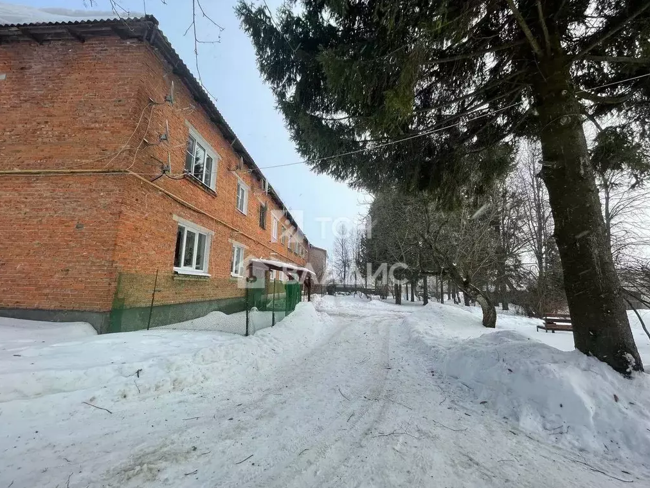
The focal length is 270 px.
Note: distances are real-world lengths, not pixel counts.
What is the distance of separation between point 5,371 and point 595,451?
6537mm

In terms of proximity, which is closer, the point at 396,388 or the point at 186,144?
the point at 396,388

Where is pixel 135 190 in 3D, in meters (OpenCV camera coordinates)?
(-4.22, -1.19, 6.04)

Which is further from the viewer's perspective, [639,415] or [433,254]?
[433,254]

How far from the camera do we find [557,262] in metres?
11.0

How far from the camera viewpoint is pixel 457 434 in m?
2.86

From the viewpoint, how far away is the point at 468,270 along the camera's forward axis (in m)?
10.7

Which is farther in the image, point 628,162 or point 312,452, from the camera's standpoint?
point 628,162

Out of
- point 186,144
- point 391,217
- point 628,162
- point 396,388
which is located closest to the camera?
point 396,388

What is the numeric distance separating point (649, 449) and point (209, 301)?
31.2 ft

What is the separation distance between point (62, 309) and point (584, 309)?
9.00 meters

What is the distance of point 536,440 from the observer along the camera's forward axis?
2.78 metres

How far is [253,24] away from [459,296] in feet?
95.7

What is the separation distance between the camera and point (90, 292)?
5.44m

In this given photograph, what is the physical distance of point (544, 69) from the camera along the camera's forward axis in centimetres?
443

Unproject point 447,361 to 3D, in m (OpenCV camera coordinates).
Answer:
(2.33, 2.24, 5.13)

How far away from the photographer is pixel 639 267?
4297 millimetres

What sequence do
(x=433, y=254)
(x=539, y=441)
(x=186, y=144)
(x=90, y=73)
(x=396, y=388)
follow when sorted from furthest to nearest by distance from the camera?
(x=433, y=254), (x=186, y=144), (x=90, y=73), (x=396, y=388), (x=539, y=441)

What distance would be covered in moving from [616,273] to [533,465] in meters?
3.24

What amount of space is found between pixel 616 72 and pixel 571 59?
4.72 feet

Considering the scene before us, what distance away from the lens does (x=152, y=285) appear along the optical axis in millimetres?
6482

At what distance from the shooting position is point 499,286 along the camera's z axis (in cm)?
1665

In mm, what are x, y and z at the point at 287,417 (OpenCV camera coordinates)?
(-436, 2032, 3155)
